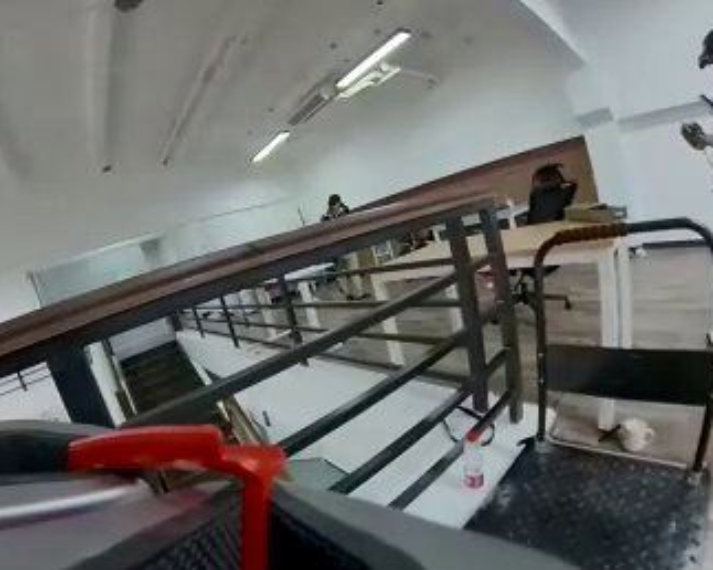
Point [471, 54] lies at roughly 428.3 cm from the camera.
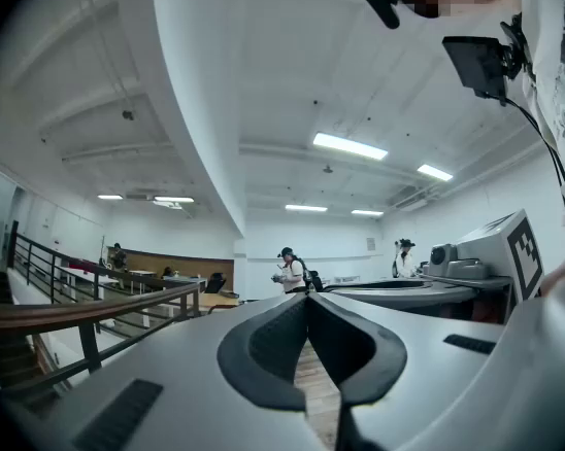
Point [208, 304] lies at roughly 179.3 cm from the camera.
